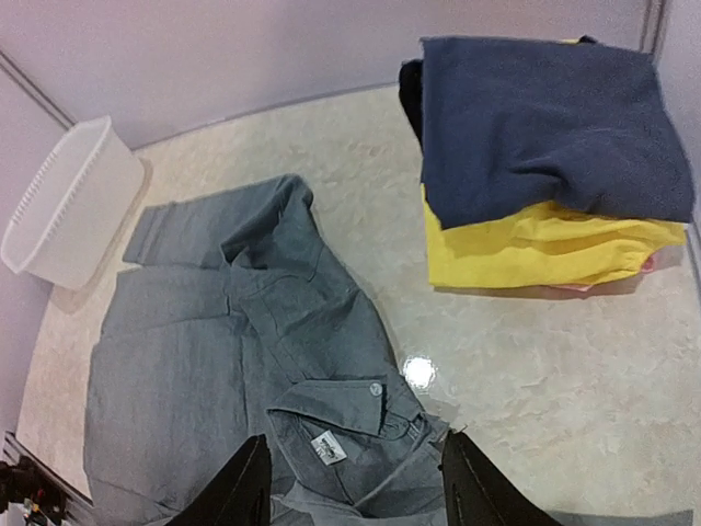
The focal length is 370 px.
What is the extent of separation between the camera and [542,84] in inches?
12.47

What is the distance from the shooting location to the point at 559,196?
280mm

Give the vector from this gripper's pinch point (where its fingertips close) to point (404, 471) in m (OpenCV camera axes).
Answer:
(0.047, 0.141, 0.213)

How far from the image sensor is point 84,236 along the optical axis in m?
0.553

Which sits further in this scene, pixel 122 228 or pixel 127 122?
pixel 127 122

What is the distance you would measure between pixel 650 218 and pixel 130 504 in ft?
2.241

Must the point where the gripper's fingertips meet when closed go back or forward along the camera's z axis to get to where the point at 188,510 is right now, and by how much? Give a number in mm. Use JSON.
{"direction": "back", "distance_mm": 36}

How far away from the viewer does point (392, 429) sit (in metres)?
0.319

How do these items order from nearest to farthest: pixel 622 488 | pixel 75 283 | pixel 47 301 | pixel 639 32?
pixel 622 488, pixel 639 32, pixel 75 283, pixel 47 301

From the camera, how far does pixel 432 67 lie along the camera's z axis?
1.120 feet

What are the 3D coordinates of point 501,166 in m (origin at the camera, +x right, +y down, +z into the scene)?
(0.127, -0.082, 0.296)

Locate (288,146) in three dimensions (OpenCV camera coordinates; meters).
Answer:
(-0.100, -0.181, 0.563)

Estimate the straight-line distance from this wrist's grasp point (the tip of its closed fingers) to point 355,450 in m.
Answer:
0.260

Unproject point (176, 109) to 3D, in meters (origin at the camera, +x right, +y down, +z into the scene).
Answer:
(-0.361, -0.314, 0.668)

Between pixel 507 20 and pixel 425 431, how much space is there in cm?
53.9

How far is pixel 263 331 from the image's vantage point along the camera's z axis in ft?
1.382

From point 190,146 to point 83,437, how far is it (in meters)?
0.566

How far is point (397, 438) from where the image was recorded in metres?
0.318

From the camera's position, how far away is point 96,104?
0.651m

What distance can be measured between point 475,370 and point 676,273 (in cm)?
25.2

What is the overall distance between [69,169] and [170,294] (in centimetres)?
49.3

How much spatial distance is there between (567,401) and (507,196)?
19.7 centimetres

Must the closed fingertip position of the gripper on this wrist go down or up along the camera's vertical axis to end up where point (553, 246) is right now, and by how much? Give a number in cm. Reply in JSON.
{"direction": "up", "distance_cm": 6.7}

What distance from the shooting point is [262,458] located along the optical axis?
0.285 feet

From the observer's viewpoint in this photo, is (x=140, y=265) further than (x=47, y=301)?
No

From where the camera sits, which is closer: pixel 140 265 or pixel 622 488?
pixel 622 488

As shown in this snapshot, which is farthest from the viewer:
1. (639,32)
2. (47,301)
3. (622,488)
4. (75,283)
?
(47,301)
